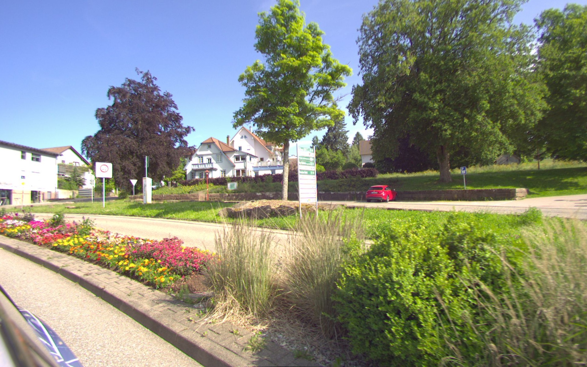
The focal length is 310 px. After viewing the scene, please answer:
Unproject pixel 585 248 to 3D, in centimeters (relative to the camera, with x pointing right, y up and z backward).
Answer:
(546, -118, -562)

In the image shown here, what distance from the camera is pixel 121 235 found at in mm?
10281

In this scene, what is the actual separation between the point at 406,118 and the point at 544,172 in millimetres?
14284

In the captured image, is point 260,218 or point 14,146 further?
point 14,146

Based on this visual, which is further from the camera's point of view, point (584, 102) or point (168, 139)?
point (168, 139)

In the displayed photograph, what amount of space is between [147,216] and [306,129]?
9.56 metres

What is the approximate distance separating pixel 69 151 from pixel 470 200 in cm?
8685

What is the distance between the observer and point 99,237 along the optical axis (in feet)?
23.6

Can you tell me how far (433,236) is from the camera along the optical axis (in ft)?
23.9

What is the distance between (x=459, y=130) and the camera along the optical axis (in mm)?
24549

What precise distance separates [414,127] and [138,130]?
36209 mm

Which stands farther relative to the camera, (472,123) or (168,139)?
(168,139)

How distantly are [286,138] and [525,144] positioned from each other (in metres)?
28.7

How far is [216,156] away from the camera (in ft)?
185

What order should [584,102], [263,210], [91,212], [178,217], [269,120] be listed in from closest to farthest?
[263,210]
[269,120]
[178,217]
[91,212]
[584,102]

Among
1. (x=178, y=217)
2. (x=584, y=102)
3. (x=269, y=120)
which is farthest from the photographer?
(x=584, y=102)

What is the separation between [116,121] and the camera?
3978 cm

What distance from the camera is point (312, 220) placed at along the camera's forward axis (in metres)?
10.4

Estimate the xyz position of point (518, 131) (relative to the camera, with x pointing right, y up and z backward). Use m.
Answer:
(22.91, 4.88, -30.38)

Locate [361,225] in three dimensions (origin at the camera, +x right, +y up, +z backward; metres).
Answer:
(2.13, -1.23, -8.94)

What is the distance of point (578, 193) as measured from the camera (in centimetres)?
2402

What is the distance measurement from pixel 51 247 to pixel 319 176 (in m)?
41.6

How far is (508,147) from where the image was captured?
25.1 m
